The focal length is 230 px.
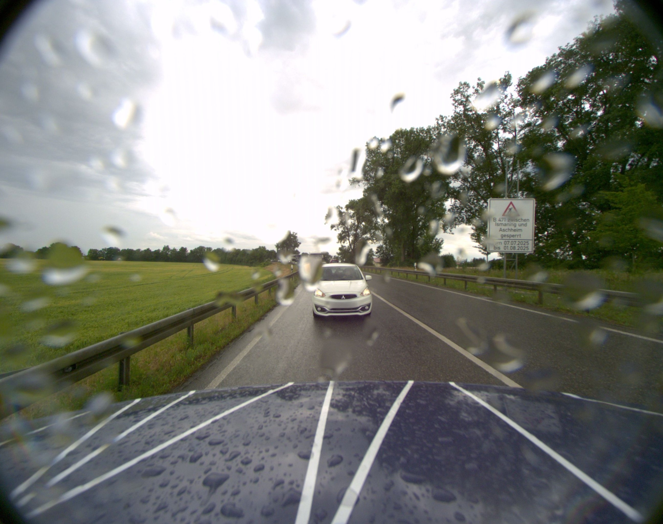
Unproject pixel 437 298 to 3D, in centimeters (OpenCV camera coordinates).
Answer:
(434, 142, 969)

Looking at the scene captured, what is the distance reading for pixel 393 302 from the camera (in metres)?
9.09

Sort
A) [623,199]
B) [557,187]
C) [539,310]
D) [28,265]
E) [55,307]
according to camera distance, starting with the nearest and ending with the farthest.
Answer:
[539,310], [623,199], [55,307], [557,187], [28,265]

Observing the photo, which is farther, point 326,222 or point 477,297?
point 326,222

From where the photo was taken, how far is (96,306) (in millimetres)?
13218

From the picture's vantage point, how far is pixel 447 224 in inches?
1775

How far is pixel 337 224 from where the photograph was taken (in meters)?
72.9

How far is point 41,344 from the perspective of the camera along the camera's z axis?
6.72 m

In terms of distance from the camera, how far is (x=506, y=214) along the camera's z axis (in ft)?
35.0

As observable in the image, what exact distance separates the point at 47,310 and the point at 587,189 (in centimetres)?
4993

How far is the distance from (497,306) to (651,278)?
9.81 metres

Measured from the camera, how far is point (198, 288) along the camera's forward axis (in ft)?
76.6

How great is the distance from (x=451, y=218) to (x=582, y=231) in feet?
73.9

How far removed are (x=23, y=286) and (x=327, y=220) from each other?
6595cm

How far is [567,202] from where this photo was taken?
93.0 feet

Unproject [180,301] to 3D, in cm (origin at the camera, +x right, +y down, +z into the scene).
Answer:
(-939, 230, 1438)

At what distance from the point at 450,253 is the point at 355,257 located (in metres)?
27.5

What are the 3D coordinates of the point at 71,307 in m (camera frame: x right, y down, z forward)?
(-14.28, 2.36, 12.72)

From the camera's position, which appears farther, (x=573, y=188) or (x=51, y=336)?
(x=573, y=188)

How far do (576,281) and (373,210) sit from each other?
41.5 m

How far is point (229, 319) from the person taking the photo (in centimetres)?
607

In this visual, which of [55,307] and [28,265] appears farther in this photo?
[28,265]

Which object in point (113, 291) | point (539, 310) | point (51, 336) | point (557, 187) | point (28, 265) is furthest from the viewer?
point (28, 265)
